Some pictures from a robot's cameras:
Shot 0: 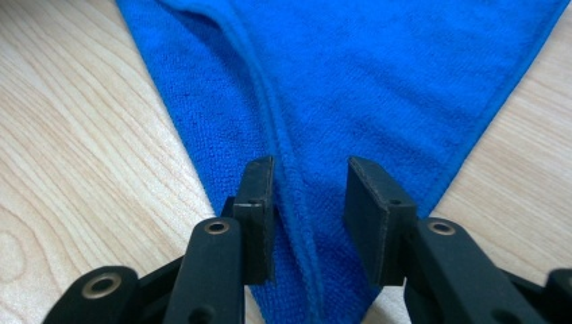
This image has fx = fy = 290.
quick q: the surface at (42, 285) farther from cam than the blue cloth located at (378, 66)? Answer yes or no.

No.

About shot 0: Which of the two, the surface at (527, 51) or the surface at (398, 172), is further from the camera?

The surface at (527, 51).

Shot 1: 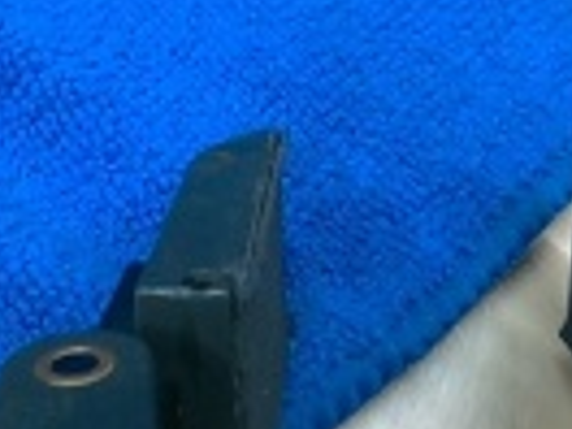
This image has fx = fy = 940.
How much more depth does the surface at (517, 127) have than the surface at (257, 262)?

44 millimetres.

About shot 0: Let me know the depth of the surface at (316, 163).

110 millimetres.

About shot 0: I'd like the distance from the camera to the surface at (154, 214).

118 millimetres.

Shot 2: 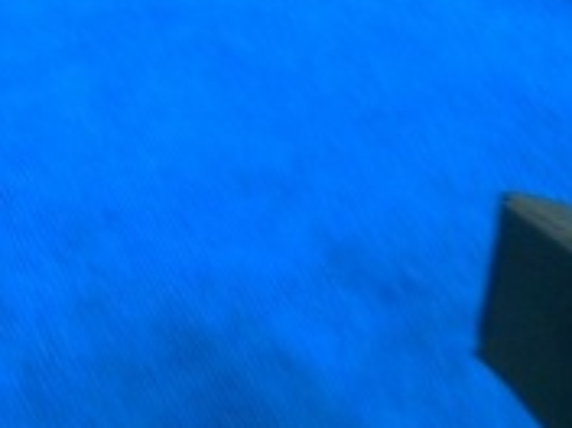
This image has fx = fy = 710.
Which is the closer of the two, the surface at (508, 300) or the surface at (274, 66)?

The surface at (508, 300).

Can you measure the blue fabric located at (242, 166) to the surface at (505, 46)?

85 millimetres.

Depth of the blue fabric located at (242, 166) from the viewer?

170 millimetres.

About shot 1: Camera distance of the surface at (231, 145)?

94 millimetres.

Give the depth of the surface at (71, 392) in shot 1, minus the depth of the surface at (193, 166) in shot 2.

-100 millimetres.

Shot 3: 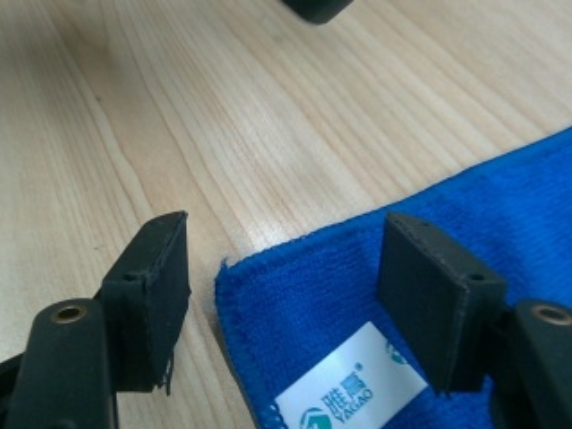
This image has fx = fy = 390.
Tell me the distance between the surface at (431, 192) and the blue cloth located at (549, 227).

38 millimetres.

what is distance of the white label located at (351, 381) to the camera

104 millimetres.

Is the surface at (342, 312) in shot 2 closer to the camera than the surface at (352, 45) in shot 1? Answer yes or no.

No.

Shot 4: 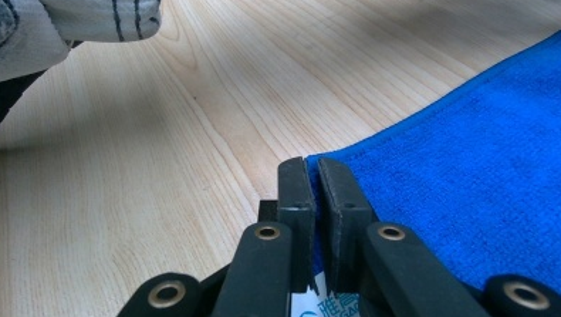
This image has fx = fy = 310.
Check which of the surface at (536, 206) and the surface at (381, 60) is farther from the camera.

The surface at (381, 60).

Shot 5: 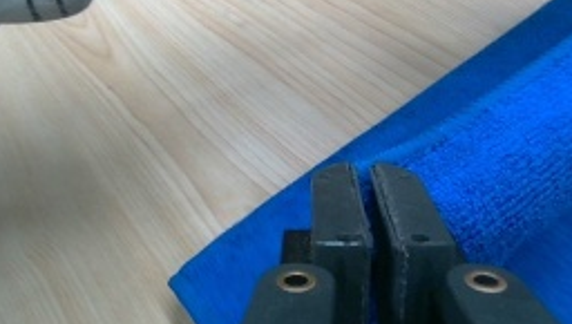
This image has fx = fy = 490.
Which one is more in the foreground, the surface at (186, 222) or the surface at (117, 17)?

The surface at (186, 222).

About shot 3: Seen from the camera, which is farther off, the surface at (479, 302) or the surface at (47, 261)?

The surface at (47, 261).

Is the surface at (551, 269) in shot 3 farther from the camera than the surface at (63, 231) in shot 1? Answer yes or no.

Yes.

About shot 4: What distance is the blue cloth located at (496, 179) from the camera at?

132 millimetres.

